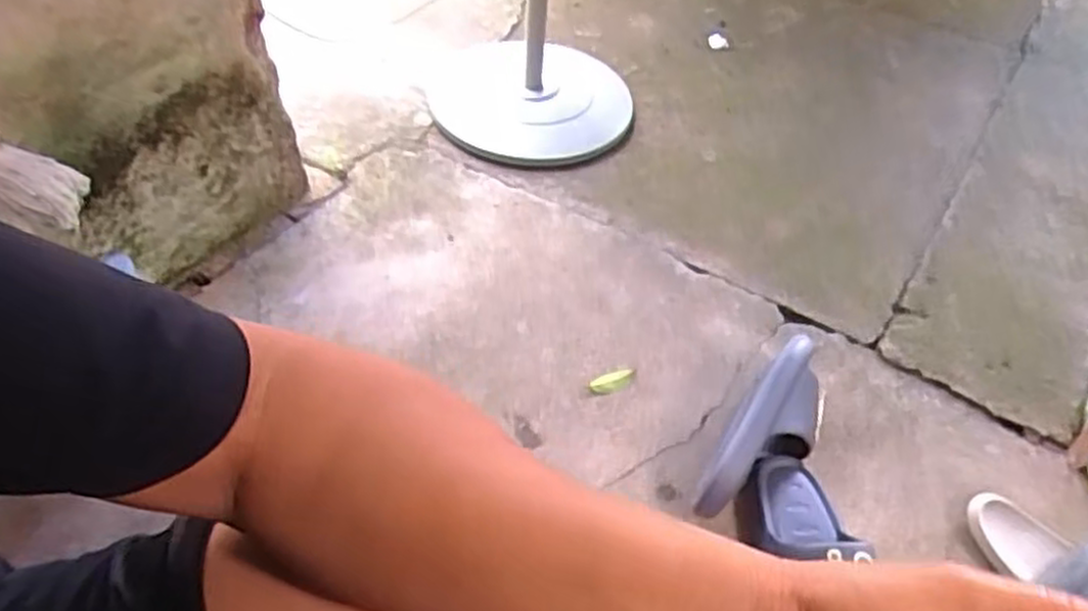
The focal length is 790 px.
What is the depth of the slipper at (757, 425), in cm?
103.3
